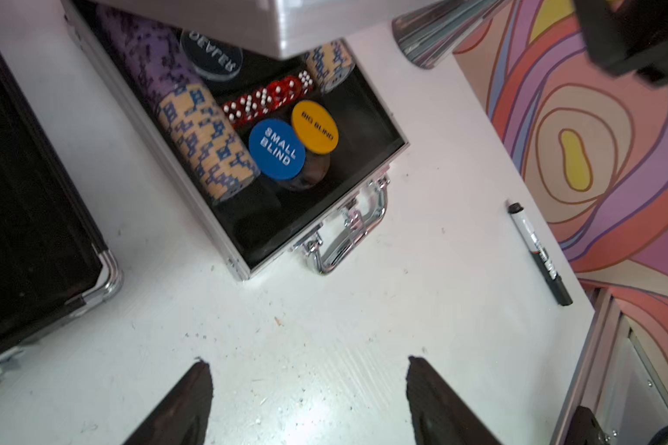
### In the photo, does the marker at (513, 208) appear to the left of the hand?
Nope

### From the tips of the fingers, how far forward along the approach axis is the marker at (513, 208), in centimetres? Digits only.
28.7

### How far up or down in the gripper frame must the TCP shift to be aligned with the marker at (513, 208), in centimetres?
down 8.1

